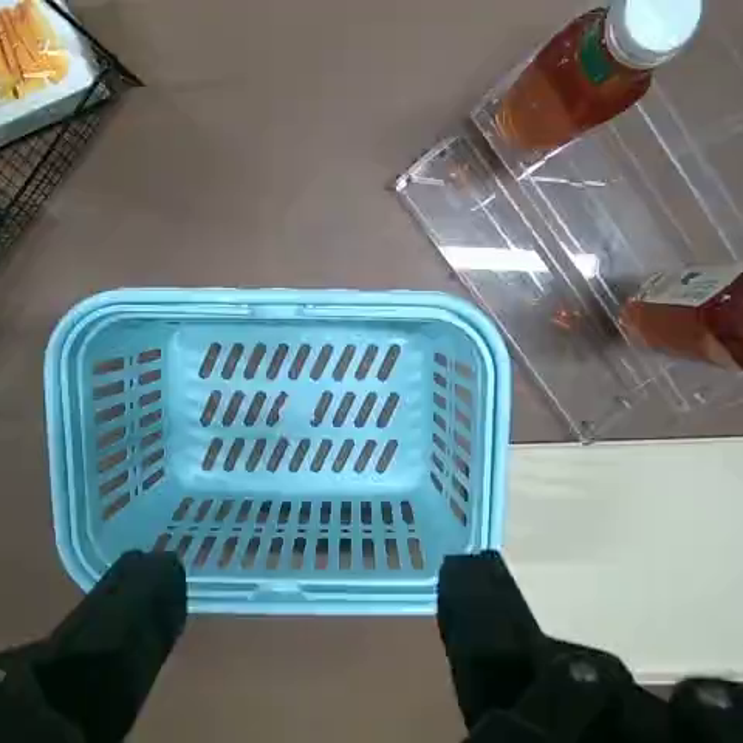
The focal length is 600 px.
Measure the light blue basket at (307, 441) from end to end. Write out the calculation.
Physical span ≈ 31.9 cm
Opposite edges: (50, 448), (506, 453)
Apparent span = sqrt((506 - 50)^2 + (453 - 448)^2) = 456 px
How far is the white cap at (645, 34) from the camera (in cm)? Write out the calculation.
Physical span ≈ 4.0 cm
Opposite edges: (606, 34), (692, 34)
Apparent span = 692 - 606 = 86 px
Distance = focal length * physical span / apparent span = 600 * 4.0 / 86 = 27.9 cm
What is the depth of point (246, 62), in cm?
55.1
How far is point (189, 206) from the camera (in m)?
0.570
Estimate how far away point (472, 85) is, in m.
0.553
